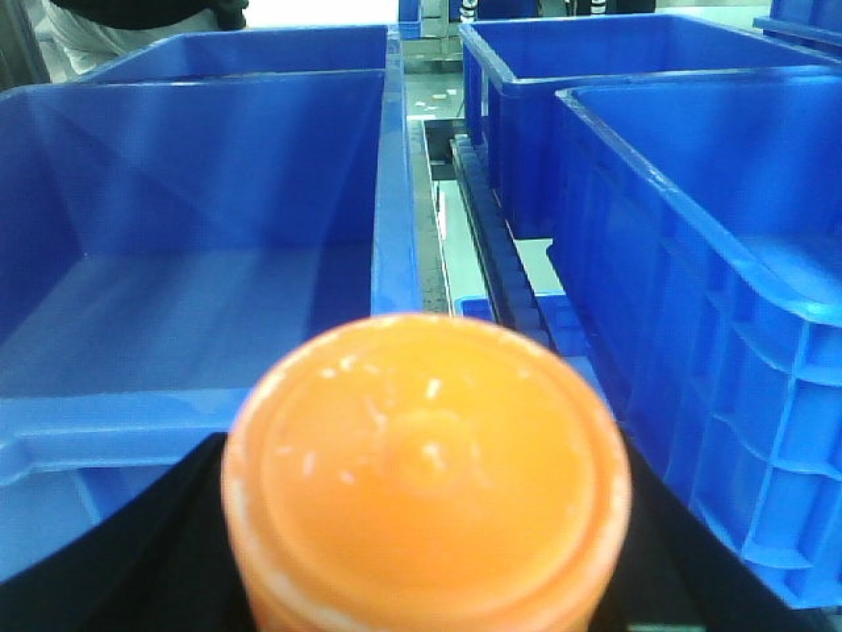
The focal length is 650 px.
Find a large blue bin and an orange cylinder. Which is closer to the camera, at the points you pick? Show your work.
Large blue bin: at (194, 227), depth ≈ 63.9 cm
Orange cylinder: at (425, 473), depth ≈ 7.7 cm
Compare the depths: 7.7 < 63.9
Closer to the camera: orange cylinder
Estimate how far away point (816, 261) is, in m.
0.607
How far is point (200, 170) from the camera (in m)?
0.610
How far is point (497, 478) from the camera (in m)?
0.077
